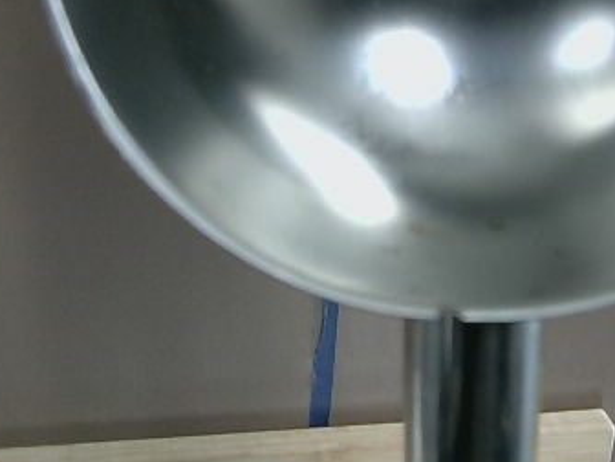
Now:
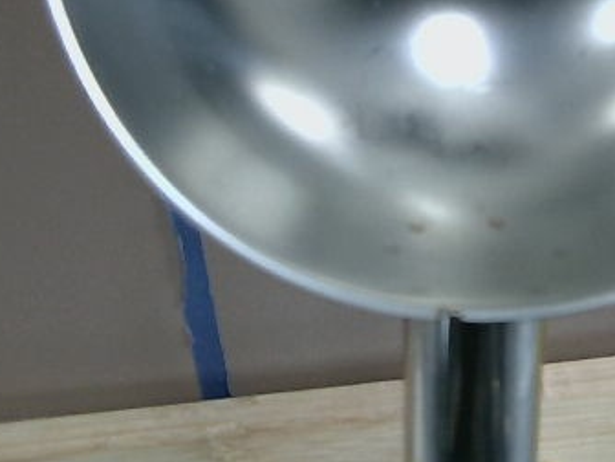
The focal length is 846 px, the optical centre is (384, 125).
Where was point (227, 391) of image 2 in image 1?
[327, 421]
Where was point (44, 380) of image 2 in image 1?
[207, 406]
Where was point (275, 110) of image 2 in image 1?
moved
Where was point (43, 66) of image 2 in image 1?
hidden
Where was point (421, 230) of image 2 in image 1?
moved
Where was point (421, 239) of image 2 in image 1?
moved
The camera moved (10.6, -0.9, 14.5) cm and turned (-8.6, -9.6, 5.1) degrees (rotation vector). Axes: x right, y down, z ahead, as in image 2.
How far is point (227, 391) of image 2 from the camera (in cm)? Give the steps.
Same point in image 1: (327, 421)
Lens distortion: small
With the camera's turn undone = (327, 421) rotated by (8.6, 9.6, -5.1) degrees = (489, 283)
Shift in x = 489 - 227 = 262 px
Pixels from centre = 489 - 384 = 105 px
Depth = (focal length * move right - pixels from centre * move ahead) / shift = (846 * 10.6 - 105 * 14.5) / 262 = (8967.6 - 1522.5) / 262 = 7445.1 / 262 = 28.4 cm
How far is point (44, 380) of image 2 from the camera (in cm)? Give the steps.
Same point in image 1: (207, 406)
Lens distortion: small
With the camera's turn undone = (207, 406) rotated by (8.6, 9.6, -5.1) degrees = (374, 274)
Shift in x = 374 - 44 = 330 px
Pixels from centre = 374 - 384 = -10 px
Depth = (focal length * move right - pixels from centre * move ahead) / shift = (846 * 10.6 - (-10) * 14.5) / 330 = (8967.6 - (-145)) / 330 = 9112.6 / 330 = 27.6 cm
